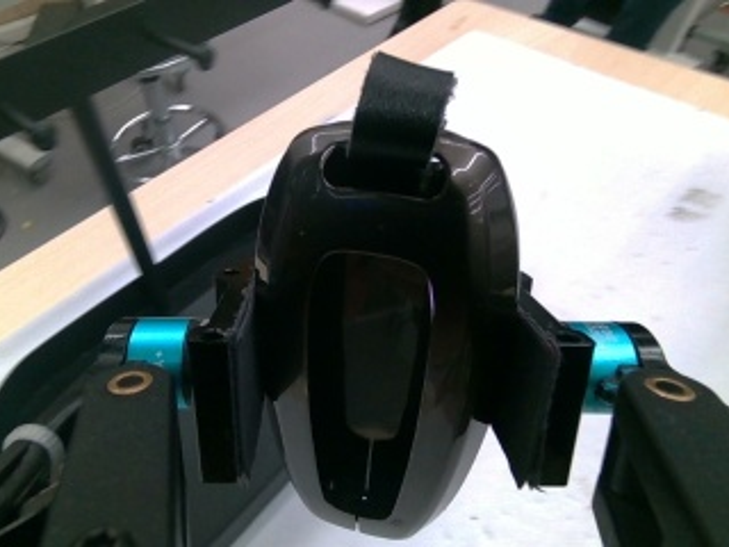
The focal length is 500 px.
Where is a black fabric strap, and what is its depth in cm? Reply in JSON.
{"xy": [395, 101], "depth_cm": 7.1}
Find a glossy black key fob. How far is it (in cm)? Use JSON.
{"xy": [381, 331], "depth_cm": 8.4}
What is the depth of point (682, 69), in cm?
53.8
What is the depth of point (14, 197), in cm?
139.5
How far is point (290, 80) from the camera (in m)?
1.722
